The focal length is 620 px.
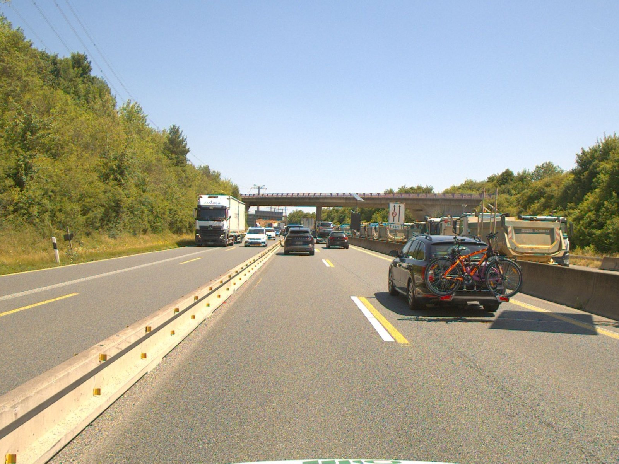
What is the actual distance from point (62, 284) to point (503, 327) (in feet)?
38.0

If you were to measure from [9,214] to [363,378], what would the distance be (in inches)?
1020

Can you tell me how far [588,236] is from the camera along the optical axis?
195 ft

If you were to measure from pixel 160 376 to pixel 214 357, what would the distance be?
1.09 meters

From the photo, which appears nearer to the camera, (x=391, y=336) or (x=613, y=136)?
(x=391, y=336)

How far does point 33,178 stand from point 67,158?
38.5 feet

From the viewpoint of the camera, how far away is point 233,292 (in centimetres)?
1431

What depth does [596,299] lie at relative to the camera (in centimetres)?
1286

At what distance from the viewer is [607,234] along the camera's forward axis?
5674 cm

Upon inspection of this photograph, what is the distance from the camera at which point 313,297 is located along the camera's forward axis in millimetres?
14213

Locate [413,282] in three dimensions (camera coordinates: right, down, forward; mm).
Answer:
(2062, 961, 12369)

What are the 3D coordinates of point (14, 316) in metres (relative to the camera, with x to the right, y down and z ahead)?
(-4.95, 1.35, 10.57)

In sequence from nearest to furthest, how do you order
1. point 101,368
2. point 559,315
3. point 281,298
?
point 101,368 < point 559,315 < point 281,298

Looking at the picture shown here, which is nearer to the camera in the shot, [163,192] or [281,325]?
[281,325]

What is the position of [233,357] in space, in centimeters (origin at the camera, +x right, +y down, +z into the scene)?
(-91, 143, 750)

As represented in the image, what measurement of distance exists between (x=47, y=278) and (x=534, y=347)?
14.0 metres

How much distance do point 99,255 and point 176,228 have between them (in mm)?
34838

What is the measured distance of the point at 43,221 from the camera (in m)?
31.1

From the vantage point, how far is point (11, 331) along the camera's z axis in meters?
9.10

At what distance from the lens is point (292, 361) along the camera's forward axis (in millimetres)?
7258

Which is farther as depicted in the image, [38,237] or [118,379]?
[38,237]

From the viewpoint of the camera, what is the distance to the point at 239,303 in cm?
1292

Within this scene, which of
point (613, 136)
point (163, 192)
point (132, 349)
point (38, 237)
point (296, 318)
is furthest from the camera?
point (613, 136)
